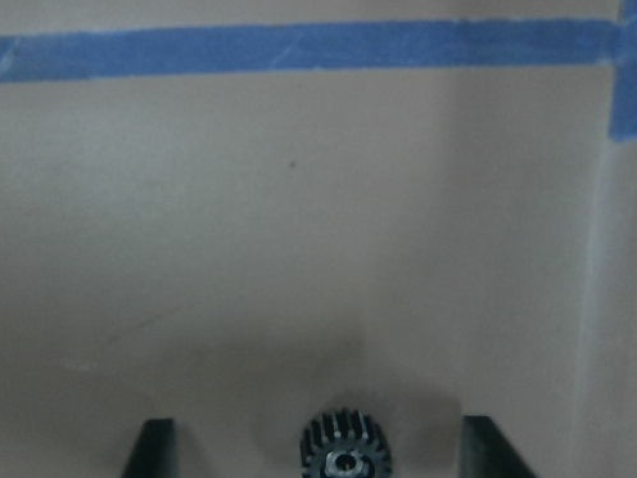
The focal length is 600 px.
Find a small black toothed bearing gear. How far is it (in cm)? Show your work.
Pixel: (344, 449)
Edge pixels: (302, 464), (390, 453)
Apparent size = √((390 - 302)² + (464 - 453)²) = 89 px
True size ≈ 2.2 cm
Distance from the camera = focal length × true size / apparent size = 600 × 2.2 / 89 = 14.8 cm
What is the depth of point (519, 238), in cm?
14.0
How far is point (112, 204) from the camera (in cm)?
13.8
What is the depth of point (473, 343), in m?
0.146
